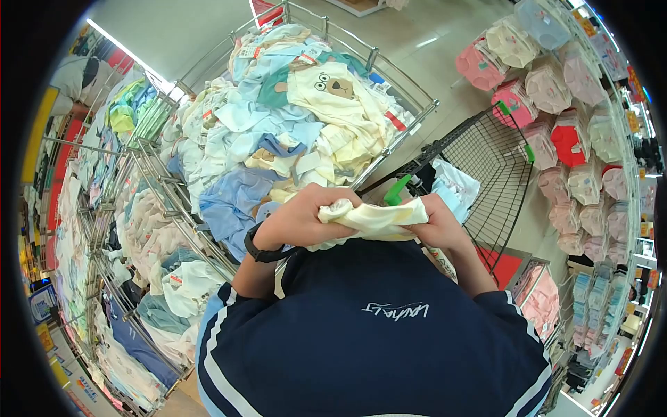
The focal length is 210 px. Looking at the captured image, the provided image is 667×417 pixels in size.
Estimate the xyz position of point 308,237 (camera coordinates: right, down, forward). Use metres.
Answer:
(-0.043, 0.017, 0.257)

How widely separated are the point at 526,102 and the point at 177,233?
210.1 centimetres

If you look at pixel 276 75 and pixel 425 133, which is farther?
pixel 425 133

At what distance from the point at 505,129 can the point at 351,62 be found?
853mm

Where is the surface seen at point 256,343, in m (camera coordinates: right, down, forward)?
(-0.092, 0.125, 0.185)

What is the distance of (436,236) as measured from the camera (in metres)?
0.29

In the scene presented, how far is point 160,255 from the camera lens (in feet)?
1.64

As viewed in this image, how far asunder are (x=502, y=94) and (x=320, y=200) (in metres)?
1.66

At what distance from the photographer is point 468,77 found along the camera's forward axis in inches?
45.61

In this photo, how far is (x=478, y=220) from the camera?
0.91m

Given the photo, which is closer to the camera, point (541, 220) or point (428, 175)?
point (428, 175)

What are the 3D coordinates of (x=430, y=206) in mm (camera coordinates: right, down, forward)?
(120, -24, 281)

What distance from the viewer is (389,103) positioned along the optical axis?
0.64 metres

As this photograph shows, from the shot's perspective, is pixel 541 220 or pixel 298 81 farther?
pixel 541 220

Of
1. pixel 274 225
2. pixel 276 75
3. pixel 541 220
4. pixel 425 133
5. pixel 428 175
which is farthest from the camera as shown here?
pixel 541 220

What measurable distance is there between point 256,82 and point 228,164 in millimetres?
268

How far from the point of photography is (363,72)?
24.19 inches

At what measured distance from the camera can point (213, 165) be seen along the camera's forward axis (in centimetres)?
54.4

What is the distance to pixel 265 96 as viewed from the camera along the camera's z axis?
0.52 m

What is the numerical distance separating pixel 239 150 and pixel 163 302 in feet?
2.01

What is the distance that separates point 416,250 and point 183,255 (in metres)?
0.63

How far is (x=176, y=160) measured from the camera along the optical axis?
0.54 meters

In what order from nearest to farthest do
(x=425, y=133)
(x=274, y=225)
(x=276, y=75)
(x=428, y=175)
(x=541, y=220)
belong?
(x=274, y=225)
(x=276, y=75)
(x=428, y=175)
(x=425, y=133)
(x=541, y=220)
